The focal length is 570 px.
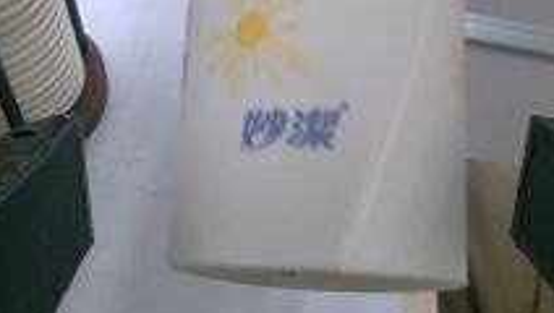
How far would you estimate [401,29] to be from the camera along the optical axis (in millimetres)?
89

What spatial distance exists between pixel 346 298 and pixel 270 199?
6.29 inches

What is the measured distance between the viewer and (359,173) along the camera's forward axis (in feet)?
0.259

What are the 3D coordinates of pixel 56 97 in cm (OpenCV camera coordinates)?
(-9.8, -2.6, 24.8)

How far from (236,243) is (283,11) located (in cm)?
3.8

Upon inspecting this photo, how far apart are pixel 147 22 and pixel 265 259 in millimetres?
266

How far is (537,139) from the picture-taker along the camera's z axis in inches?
3.69

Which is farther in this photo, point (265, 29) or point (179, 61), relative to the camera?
point (179, 61)

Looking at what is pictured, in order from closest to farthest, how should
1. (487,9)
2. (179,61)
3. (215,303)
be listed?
(215,303)
(179,61)
(487,9)

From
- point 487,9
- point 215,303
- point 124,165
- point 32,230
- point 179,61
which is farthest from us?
point 487,9

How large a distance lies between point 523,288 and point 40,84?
0.279m

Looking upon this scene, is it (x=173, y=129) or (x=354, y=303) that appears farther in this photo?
(x=173, y=129)

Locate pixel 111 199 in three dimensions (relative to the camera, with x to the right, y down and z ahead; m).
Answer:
(-0.074, 0.019, 0.250)

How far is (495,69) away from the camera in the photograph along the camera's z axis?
122.2 cm

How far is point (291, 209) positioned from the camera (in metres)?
0.081

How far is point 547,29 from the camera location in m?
1.311

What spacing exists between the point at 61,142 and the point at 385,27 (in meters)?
0.054

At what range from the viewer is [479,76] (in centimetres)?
120.7

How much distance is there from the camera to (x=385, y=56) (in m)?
0.084

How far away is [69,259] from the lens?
0.299 feet

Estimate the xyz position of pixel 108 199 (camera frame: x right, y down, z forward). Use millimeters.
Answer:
(-75, 19, 250)

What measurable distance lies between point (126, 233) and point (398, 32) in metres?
0.181
